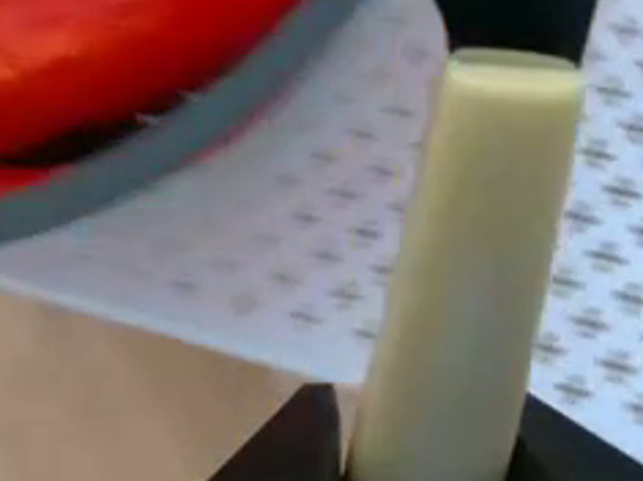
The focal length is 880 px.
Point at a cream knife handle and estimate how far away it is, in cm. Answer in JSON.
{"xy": [441, 400], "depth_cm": 8.5}
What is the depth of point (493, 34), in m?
0.08
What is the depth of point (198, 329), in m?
0.22
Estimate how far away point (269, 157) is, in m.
0.23
